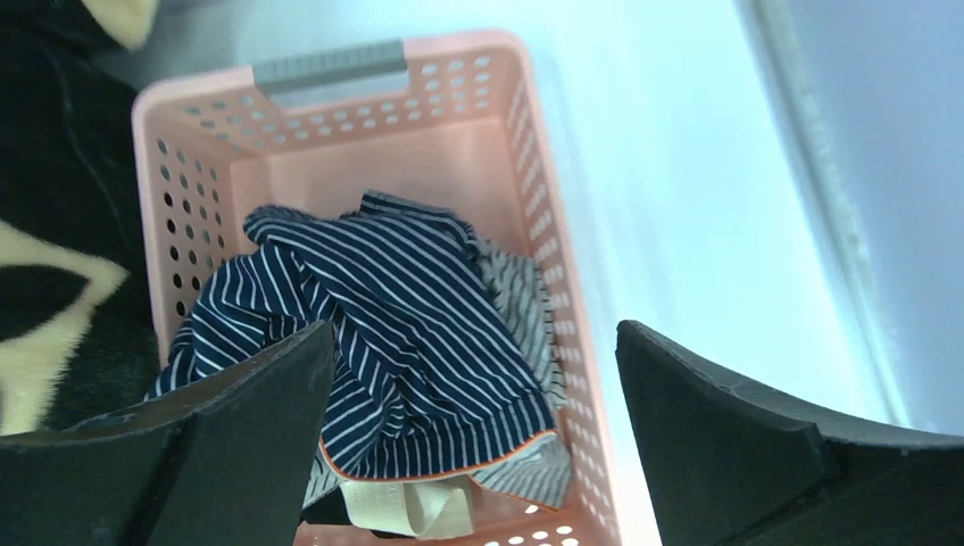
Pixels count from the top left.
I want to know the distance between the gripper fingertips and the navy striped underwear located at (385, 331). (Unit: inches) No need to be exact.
About 4 inches.
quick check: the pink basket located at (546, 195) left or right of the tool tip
From what I can see, right.
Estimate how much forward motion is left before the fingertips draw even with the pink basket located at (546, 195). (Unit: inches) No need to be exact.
5 inches along the approach axis.
